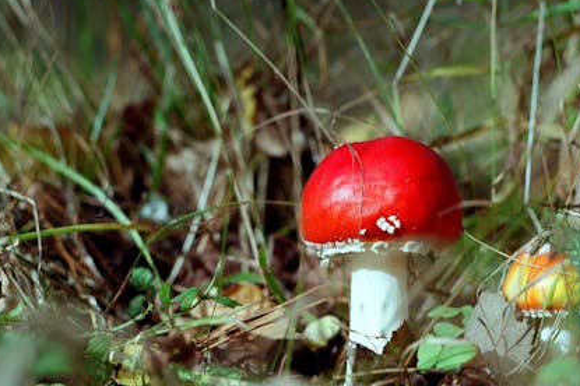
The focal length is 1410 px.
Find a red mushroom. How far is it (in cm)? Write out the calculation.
Position in the image: (380, 223)
Endpoints: (366, 346), (389, 136)
Span in pixels = √((389 - 366)² + (346 - 136)²) = 211 px
Physical span ≈ 9.4 cm
Distance from the camera = focal length · physical span / span in pixels = 1410 · 9.4 / 211 = 62.8 cm
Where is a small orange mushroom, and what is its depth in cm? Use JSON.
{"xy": [541, 281], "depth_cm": 61.6}
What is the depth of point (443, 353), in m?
0.589
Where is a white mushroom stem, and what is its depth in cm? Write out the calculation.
Position in the image: (378, 297)
Endpoints: (371, 348), (386, 249)
Span in pixels = √((386 - 371)² + (348 - 249)²) = 100 px
Physical span ≈ 4.6 cm
Distance from the camera = focal length · physical span / span in pixels = 1410 · 4.6 / 100 = 64.9 cm
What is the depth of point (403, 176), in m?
0.618
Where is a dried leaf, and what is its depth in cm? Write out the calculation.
Position in the image: (499, 333)
Endpoints: (480, 295), (519, 368)
Span in pixels = √((519 - 480)² + (368 - 295)²) = 83 px
Physical span ≈ 3.5 cm
Distance from the camera = focal length · physical span / span in pixels = 1410 · 3.5 / 83 = 59.5 cm
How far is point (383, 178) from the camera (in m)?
0.619
